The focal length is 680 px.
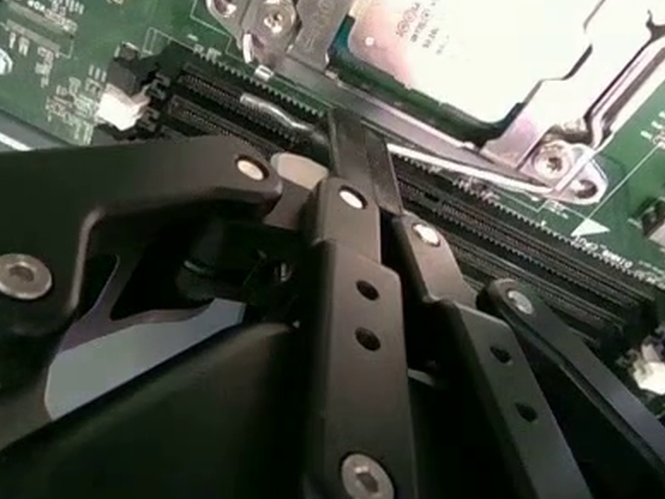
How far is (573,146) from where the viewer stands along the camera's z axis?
0.500 feet

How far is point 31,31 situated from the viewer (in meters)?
0.17

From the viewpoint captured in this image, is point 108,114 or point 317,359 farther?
point 108,114

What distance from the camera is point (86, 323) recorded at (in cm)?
9.7

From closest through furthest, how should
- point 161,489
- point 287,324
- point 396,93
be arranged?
1. point 161,489
2. point 287,324
3. point 396,93

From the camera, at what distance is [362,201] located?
125 mm

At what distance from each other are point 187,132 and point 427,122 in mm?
61

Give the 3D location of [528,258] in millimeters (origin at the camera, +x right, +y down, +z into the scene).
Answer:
(51, 2, 179)

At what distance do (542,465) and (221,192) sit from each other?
0.191ft

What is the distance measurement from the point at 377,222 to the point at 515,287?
0.03 meters

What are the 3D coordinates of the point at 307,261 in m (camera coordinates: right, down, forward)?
(-0.004, 0.002, 0.104)

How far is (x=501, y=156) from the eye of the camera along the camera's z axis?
0.512 ft

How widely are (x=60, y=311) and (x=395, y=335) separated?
0.04 metres

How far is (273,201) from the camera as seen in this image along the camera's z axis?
0.12 metres

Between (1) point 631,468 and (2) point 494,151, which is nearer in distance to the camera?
(1) point 631,468

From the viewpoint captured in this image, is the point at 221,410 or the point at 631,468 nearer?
the point at 221,410

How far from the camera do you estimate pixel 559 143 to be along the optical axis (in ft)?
0.50

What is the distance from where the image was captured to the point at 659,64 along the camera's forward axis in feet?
0.45

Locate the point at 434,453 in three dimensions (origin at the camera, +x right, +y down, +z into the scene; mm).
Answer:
(12, 25, 86)

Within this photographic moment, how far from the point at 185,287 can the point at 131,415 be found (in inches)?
1.77

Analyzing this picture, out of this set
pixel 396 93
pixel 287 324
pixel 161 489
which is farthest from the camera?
pixel 396 93

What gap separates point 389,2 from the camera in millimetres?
136

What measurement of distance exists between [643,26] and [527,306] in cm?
5.9
